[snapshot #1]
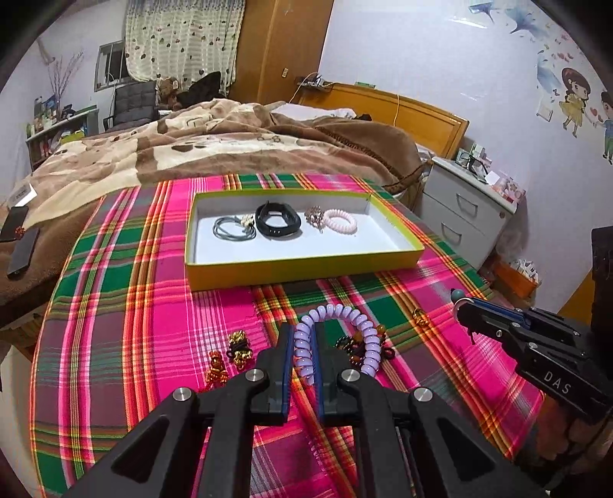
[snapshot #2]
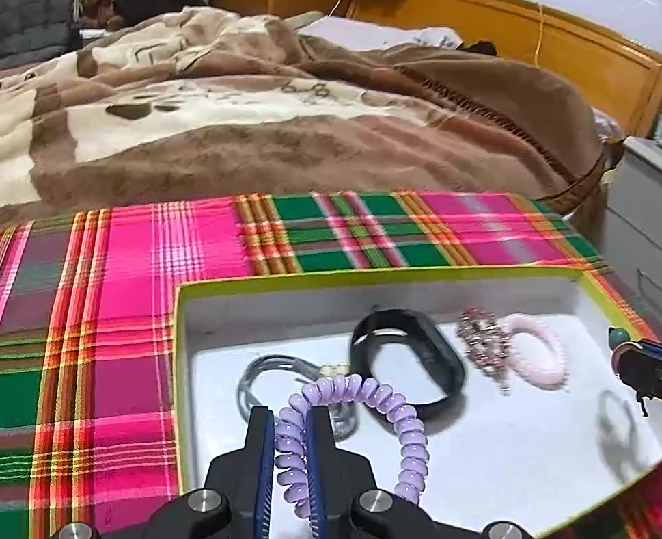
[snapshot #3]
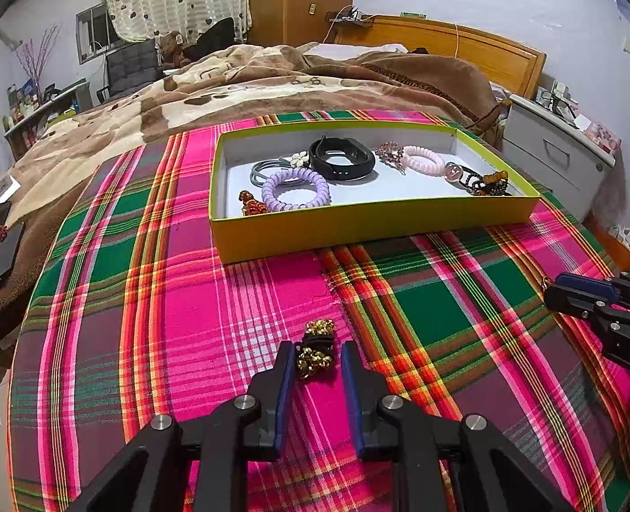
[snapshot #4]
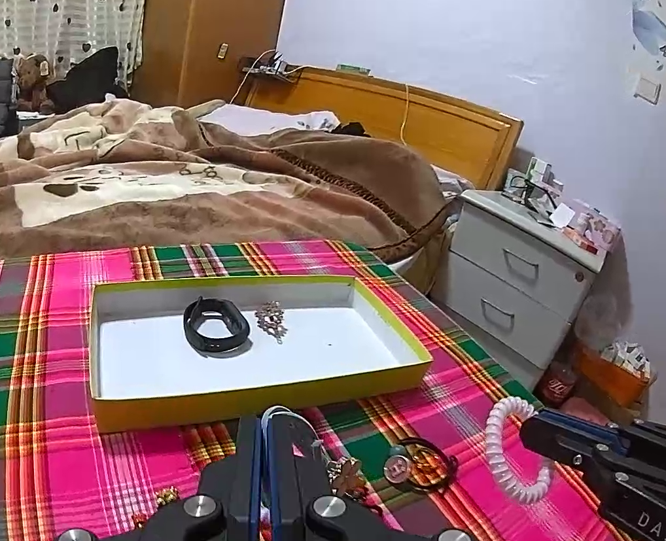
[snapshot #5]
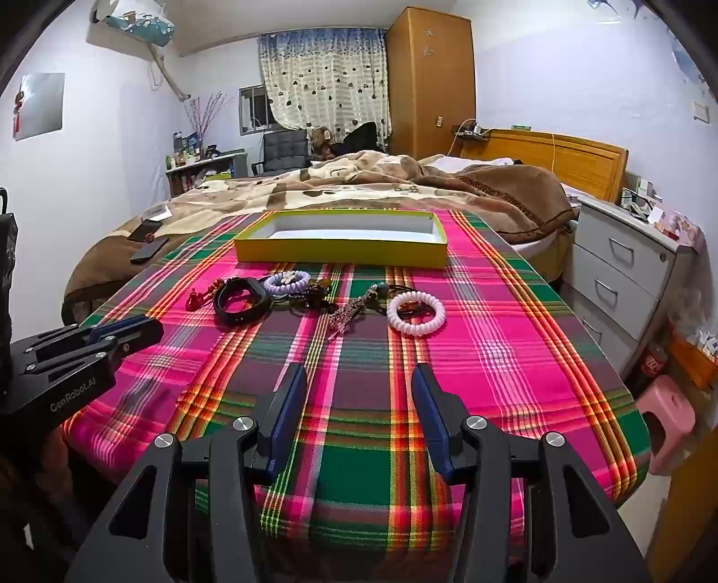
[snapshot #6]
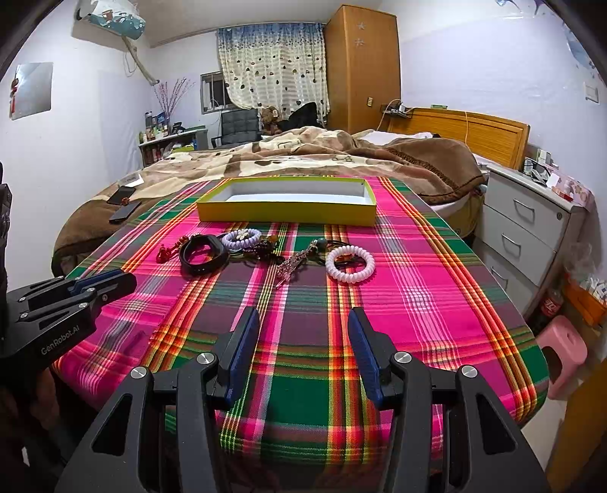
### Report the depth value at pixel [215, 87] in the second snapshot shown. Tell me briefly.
31.6 in from the camera.

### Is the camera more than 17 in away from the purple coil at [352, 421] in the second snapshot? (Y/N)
N.

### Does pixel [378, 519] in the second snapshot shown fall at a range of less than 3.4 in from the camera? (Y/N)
Y.

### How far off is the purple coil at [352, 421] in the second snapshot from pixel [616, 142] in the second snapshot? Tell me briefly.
My estimate is 43.4 in.

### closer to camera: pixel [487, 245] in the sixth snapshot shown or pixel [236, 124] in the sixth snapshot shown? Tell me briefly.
The closer one is pixel [487, 245] in the sixth snapshot shown.

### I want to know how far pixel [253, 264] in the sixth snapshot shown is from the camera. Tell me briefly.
I'd say 10.1 in.

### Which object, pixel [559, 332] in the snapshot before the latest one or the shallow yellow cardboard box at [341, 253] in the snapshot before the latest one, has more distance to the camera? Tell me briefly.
It's the shallow yellow cardboard box at [341, 253] in the snapshot before the latest one.

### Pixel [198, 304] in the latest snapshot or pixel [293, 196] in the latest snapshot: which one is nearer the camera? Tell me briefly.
Pixel [198, 304] in the latest snapshot sits closer.

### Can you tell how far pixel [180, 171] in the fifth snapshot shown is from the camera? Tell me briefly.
Roughly 81.4 in.

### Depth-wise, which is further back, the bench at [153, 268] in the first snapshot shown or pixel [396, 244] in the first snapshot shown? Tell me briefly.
Probably pixel [396, 244] in the first snapshot shown.

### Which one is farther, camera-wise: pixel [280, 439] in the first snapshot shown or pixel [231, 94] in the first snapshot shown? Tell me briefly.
Pixel [231, 94] in the first snapshot shown, by depth.

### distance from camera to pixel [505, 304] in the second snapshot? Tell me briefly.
It's 10.5 in away.

